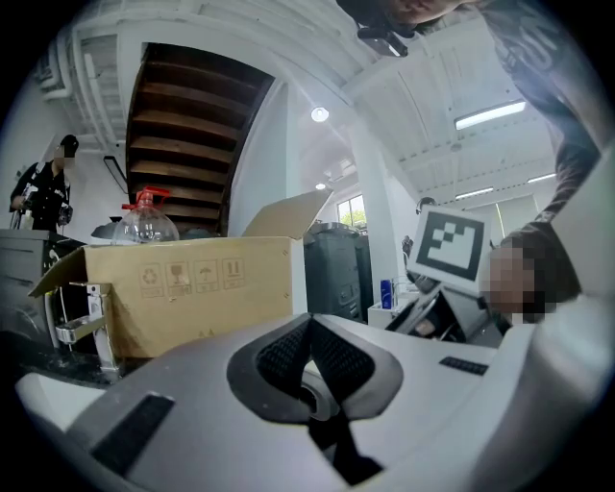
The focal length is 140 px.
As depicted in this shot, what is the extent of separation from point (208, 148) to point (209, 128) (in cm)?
23.4

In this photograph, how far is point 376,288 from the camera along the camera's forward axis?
121.9 cm

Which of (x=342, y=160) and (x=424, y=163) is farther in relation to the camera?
(x=342, y=160)

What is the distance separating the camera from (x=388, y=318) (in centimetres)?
62.2

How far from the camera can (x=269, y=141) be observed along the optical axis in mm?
1034

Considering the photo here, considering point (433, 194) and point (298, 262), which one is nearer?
point (298, 262)

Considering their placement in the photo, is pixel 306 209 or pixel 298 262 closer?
pixel 306 209

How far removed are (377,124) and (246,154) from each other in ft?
6.233

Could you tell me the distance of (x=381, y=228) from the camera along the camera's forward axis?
1197 millimetres

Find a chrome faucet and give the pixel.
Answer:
(83, 323)

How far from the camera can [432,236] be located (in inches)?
4.03

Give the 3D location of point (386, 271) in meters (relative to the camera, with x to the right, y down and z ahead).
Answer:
(0.663, 0.228, 1.150)

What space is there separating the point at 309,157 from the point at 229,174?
6.631 feet

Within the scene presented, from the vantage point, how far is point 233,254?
31.3 centimetres

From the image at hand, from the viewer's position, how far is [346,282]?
3.307 ft

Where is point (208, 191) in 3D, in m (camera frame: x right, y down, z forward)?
(-1.314, -0.692, 1.597)

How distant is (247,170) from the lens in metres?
1.508

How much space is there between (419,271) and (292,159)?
91.8cm
